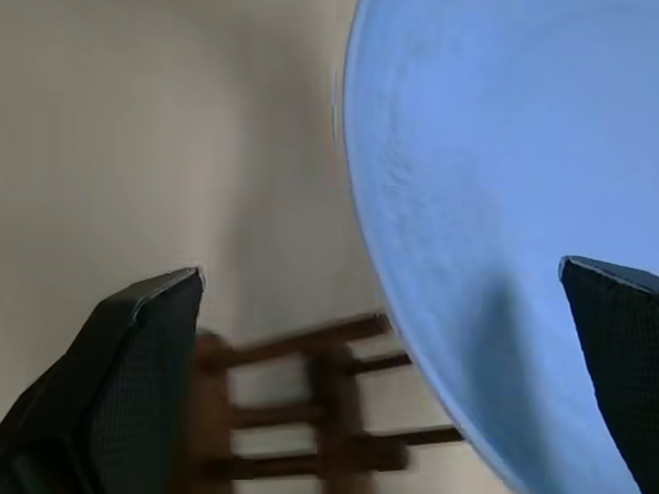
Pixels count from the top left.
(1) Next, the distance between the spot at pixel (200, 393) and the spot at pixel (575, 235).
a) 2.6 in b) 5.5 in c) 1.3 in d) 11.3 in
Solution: b
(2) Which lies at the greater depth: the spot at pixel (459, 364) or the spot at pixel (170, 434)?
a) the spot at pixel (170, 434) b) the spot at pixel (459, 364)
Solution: b
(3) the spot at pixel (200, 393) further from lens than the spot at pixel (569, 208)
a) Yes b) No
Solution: a
